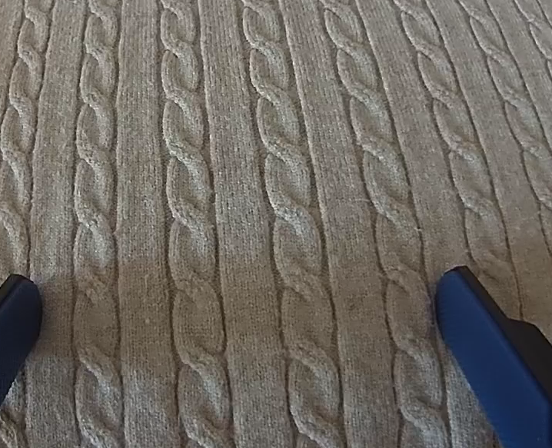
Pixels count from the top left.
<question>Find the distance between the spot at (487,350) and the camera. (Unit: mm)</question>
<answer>92 millimeters</answer>
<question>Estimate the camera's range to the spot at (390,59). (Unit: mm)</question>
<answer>141 millimeters</answer>
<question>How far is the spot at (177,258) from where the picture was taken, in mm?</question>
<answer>116 millimeters</answer>
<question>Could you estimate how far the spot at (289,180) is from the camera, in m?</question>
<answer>0.125 meters</answer>
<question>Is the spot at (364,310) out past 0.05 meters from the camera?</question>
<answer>yep</answer>
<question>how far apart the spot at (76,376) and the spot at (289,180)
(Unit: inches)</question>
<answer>2.9 inches</answer>
